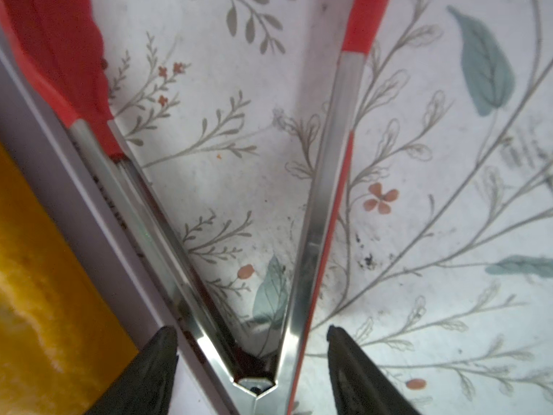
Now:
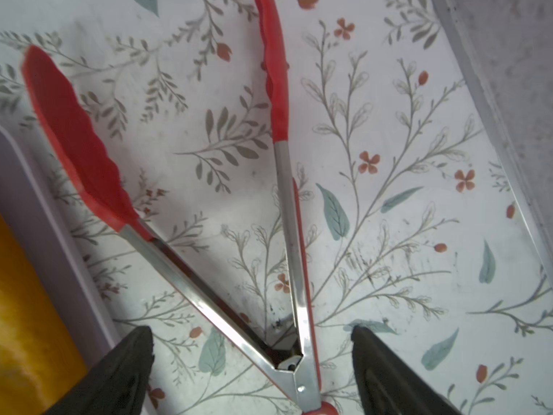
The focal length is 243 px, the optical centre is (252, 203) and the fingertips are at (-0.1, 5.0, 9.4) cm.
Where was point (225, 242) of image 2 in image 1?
[280, 138]
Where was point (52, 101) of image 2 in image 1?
out of view
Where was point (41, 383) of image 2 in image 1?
[40, 326]
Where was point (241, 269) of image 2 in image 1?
[308, 178]
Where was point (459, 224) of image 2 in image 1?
out of view
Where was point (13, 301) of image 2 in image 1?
out of view
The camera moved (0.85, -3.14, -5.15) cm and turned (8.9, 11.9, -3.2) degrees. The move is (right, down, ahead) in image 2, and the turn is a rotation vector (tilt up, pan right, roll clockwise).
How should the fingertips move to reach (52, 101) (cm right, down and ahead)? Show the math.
Match in image 1: out of view, so can't triangulate
Depth by eye ≈ 11.8 cm
Right of the camera ≈ -9.7 cm
Down from the camera ≈ -4.6 cm
From the fingertips = (right, down, depth) - fingertips = (-9.7, -4.6, 11.8) - (-0.1, 5.0, 9.4) = (-9.6, -9.6, 2.4) cm
Is that point where the fingertips would close? no
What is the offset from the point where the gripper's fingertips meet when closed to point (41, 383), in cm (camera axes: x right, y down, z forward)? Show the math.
Match in image 1: (40, 326)
Lens distortion: small
Corrected for the turn = (40, 326) rotated by (-8.9, -11.9, 3.2) degrees = (-118, 403)
Parallax in x = -118 - 41 = -159 px
Pixels from centre = -118 - 252 = -370 px
Depth = (focal length · move right - pixels from centre · move ahead) / parallax = (243 · 0.85 - (-370) · (-5.15)) / (-159) = (206.55 - 1905.5) / (-159) = -1698.95 / (-159) = 10.7 cm
Right of the camera ≈ -9.4 cm
Down from the camera ≈ 7.5 cm
From the fingertips = (right, down, depth) - fingertips = (-9.4, 7.5, 10.7) - (-0.1, 5.0, 9.4) = (-9.3, 2.5, 1.3) cm
Is that point where the fingertips would close? no
